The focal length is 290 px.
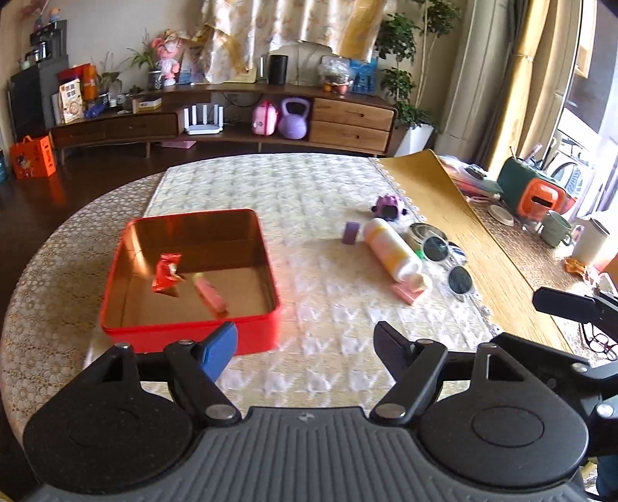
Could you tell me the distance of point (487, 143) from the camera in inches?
59.17

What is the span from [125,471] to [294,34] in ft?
6.500

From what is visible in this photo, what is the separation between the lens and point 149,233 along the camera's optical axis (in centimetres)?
36.4

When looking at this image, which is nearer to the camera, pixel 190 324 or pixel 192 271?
pixel 190 324

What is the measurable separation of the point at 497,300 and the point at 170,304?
19.23 inches

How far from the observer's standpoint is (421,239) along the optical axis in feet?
1.479

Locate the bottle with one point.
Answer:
(392, 253)

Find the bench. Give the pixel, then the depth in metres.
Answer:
(317,332), 0.327 metres

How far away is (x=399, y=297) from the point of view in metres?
0.382

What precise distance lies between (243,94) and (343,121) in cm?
75.8

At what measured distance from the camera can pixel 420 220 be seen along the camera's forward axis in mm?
548

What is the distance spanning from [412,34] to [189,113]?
152.8 centimetres

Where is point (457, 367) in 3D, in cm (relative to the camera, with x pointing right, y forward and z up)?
(5.1, 8.3, -3.6)

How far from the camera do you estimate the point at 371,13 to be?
1.314 metres

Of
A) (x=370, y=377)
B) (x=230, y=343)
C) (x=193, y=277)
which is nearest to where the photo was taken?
(x=230, y=343)

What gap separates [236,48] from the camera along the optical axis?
4.760ft

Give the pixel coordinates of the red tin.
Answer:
[267,270]

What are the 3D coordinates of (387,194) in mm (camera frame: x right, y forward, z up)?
(181, 612, 141)

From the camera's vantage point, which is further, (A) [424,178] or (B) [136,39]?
(B) [136,39]

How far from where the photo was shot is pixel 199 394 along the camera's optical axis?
64mm
